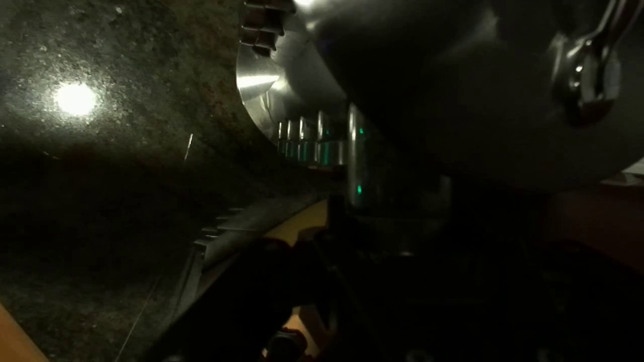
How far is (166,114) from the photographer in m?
0.401

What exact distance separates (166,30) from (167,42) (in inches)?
0.48

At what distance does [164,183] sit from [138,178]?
0.027 m

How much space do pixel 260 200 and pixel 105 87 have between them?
0.200 meters

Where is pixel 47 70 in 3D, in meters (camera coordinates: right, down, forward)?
(-0.277, -0.112, 0.370)

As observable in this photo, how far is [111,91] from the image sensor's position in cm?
38.5

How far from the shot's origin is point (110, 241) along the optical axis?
403mm

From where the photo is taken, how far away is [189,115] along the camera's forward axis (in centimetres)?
40.6

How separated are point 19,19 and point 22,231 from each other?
0.694ft

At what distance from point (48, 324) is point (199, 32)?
14.00 inches

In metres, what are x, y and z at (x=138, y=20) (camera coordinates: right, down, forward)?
(-0.193, -0.168, 0.384)

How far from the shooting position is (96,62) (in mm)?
379

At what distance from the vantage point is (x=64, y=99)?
1.236 ft

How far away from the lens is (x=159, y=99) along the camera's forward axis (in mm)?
397

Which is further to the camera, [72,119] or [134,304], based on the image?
[134,304]

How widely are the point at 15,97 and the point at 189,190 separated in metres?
0.187

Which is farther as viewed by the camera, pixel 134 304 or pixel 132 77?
pixel 134 304

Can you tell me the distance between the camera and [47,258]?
39.1cm

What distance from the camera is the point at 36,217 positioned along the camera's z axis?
384 millimetres

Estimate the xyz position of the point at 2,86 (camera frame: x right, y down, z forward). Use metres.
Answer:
(-0.316, -0.094, 0.363)
